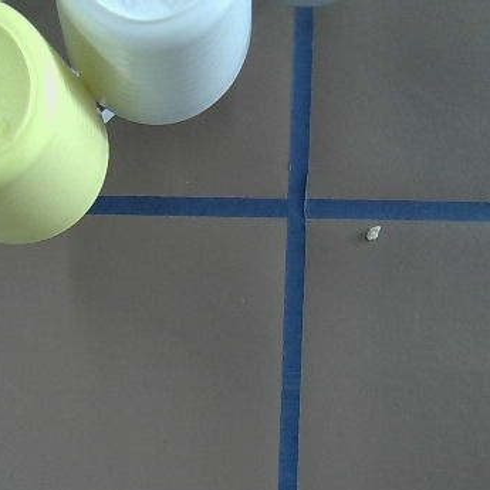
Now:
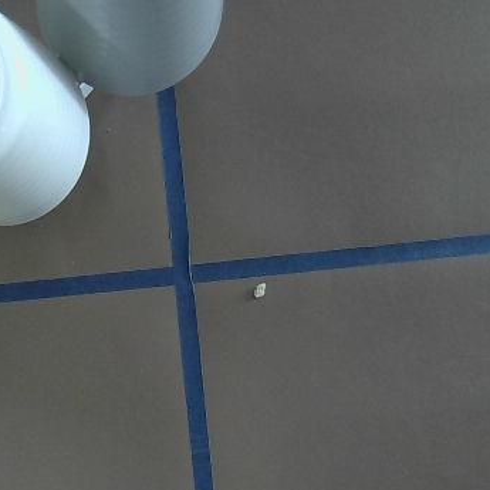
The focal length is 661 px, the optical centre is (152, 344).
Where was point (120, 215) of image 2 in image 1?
[241, 140]
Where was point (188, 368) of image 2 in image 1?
[289, 303]
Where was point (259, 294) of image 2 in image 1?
[371, 237]
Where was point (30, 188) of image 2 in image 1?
[204, 77]
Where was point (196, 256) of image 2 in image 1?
[313, 191]
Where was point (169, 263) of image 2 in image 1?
[285, 195]
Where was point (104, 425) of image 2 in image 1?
[198, 350]
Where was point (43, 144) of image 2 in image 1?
[235, 28]
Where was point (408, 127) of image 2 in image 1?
out of view
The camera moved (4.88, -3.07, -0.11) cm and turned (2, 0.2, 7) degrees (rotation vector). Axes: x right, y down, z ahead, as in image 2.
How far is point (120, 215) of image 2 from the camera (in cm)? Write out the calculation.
In image 1: (241, 140)
Lens distortion: small
With the camera's turn undone = (241, 140) rotated by (-2, -0.2, -7) degrees = (214, 156)
Shift in x = 214 - 120 = 94 px
Pixels from centre = 214 - 152 = 62 px
Depth = (focal length × move right - pixels from centre × move ahead) / shift = (661 × 4.88 - 62 × (-0.11)) / 94 = (3225.68 - (-6.82)) / 94 = 3232.5 / 94 = 34.4 cm
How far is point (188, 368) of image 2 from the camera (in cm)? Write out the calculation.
In image 1: (289, 303)
Lens distortion: small
With the camera's turn undone = (289, 303) rotated by (-2, -0.2, -7) degrees = (282, 310)
Shift in x = 282 - 188 = 94 px
Pixels from centre = 282 - 152 = 130 px
Depth = (focal length × move right - pixels from centre × move ahead) / shift = (661 × 4.88 - 130 × (-0.11)) / 94 = (3225.68 - (-14.3)) / 94 = 3239.98 / 94 = 34.5 cm
